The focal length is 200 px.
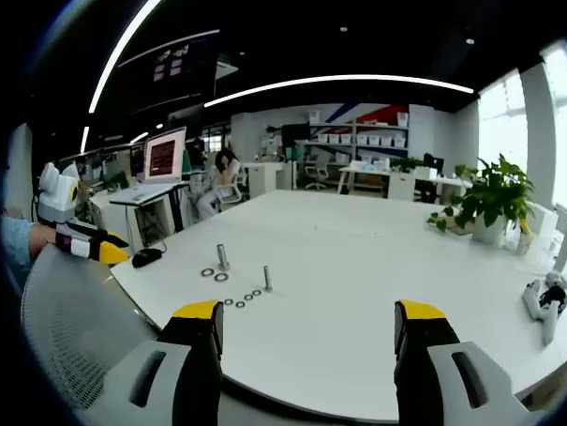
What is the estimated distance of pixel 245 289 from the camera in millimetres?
410

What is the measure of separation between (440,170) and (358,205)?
10.192 ft

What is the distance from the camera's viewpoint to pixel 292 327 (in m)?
0.30

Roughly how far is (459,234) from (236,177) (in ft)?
8.01

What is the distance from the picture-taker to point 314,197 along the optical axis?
1.18 m

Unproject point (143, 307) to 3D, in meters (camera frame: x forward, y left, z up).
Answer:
(0.321, 0.316, -0.204)

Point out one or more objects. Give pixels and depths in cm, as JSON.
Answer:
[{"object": "thick stud", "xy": [222, 256], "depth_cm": 47.5}]

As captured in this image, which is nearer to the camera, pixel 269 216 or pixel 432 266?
pixel 432 266

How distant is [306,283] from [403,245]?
36.4 centimetres

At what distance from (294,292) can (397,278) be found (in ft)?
0.82

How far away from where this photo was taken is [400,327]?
7.3 cm

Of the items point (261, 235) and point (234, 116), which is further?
point (234, 116)

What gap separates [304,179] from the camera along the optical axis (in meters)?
5.45

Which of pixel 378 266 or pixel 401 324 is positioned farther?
pixel 378 266

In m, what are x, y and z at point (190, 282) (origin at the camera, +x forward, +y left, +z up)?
(0.425, 0.230, -0.168)

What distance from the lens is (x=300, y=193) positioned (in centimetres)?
130.0

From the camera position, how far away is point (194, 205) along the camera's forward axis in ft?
7.58

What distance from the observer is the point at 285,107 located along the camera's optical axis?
18.789ft
